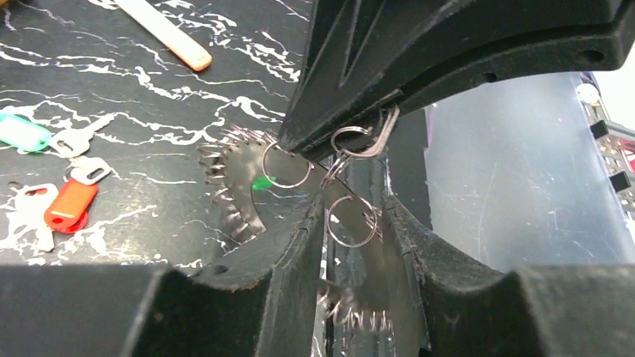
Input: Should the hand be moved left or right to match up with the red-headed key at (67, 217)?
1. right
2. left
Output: 2. left
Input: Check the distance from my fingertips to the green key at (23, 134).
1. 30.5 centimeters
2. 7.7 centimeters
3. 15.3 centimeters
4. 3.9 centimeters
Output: 1. 30.5 centimeters
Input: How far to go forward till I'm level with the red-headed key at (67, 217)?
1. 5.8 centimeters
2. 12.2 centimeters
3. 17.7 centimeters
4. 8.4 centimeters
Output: 1. 5.8 centimeters
